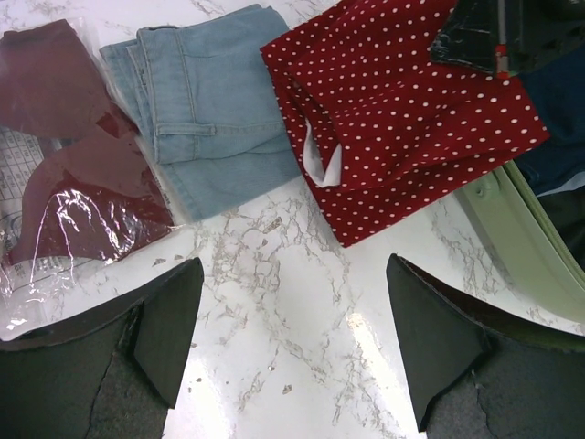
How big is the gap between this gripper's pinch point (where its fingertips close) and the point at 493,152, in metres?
0.214

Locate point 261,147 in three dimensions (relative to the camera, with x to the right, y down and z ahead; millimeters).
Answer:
(-40, -82, 403)

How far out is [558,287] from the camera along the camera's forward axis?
0.312 meters

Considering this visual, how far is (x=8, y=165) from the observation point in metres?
0.362

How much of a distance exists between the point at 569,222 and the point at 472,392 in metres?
0.413

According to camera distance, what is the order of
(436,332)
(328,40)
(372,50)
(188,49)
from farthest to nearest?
(188,49), (328,40), (372,50), (436,332)

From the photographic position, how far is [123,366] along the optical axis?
82mm

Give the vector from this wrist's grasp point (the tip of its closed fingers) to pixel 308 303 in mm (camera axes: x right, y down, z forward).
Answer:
(13, 68, 227)

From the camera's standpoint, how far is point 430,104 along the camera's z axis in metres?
0.289

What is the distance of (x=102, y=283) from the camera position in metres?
0.361

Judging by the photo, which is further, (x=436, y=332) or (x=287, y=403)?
(x=287, y=403)

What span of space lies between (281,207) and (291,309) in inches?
4.44

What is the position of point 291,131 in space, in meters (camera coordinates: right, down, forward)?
(-0.007, -0.096, 0.386)

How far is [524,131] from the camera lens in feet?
0.857

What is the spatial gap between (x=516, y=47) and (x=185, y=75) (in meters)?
0.331

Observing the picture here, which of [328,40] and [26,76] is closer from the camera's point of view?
[328,40]

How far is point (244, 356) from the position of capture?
35.5cm

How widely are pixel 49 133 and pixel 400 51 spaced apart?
0.360 meters

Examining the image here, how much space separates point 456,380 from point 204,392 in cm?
31.3

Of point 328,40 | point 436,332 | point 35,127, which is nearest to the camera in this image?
point 436,332

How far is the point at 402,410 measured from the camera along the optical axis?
355 mm

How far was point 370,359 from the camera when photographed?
0.366m

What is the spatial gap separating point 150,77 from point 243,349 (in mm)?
308

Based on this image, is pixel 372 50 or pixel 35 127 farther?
pixel 35 127

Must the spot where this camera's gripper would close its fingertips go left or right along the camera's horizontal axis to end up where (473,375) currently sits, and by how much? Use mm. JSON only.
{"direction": "right", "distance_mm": 40}

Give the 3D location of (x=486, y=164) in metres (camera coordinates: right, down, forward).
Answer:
(0.151, -0.045, 0.285)

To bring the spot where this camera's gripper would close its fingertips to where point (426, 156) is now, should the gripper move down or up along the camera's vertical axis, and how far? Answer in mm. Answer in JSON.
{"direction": "up", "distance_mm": 70}
